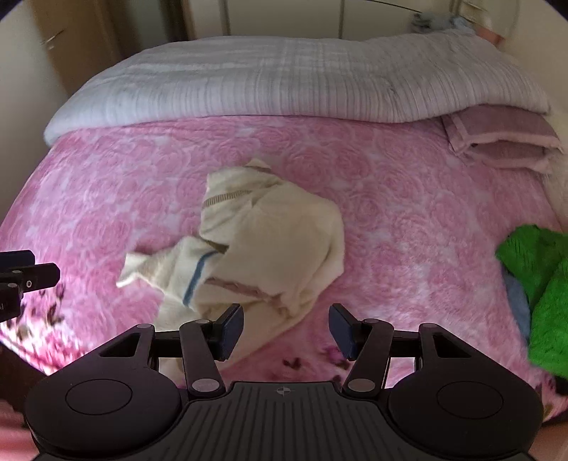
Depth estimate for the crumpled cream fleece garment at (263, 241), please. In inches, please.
17
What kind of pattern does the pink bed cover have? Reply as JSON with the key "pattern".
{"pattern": "floral"}
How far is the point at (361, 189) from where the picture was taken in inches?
23
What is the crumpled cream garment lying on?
It is lying on the pink bed cover.
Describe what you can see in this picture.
Seen past your black gripper, a crumpled cream garment lies on a bed with a pink patterned cover, with a long pale rolled-up piece of bedding across the far end and green fabric at the right.
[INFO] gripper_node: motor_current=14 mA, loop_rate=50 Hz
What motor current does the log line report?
14 mA
